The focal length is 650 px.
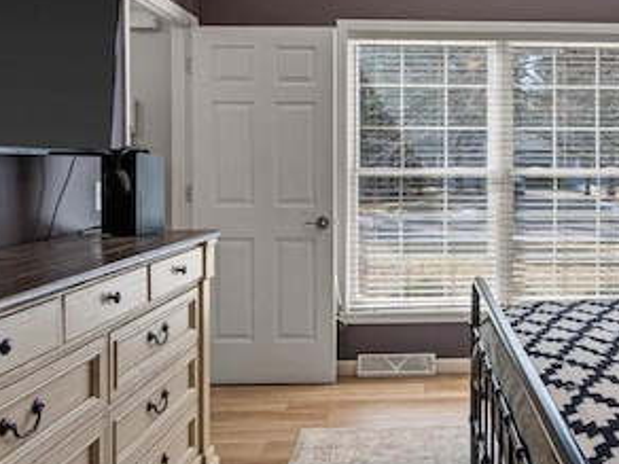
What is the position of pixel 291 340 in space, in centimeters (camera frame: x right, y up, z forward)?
(-7, -60, 389)

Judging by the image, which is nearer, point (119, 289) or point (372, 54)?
point (119, 289)

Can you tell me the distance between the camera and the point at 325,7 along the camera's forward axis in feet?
12.5

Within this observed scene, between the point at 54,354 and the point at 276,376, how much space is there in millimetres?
2333

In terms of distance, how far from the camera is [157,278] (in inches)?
87.5

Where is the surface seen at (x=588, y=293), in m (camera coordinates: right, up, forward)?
(1.71, -0.39, 3.79)

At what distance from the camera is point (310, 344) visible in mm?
3866

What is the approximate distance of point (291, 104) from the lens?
3769 mm

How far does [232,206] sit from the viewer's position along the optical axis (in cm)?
389

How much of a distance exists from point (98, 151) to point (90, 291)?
2.40 feet

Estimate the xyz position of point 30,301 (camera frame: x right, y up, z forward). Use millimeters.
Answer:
(-565, -139, 1565)

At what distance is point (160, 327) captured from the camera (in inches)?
89.2

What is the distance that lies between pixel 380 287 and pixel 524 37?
1.74m

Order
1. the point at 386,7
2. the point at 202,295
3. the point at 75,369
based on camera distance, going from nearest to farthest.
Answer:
the point at 75,369 < the point at 202,295 < the point at 386,7

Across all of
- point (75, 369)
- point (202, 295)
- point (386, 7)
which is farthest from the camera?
point (386, 7)

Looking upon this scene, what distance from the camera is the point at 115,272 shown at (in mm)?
1906

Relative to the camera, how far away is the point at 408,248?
3945mm

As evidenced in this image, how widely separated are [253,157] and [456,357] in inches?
66.0

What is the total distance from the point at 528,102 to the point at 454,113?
1.51 ft

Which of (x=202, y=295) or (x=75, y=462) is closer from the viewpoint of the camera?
(x=75, y=462)

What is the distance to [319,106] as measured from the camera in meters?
3.73

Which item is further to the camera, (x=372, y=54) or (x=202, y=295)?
(x=372, y=54)

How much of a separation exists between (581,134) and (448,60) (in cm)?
94
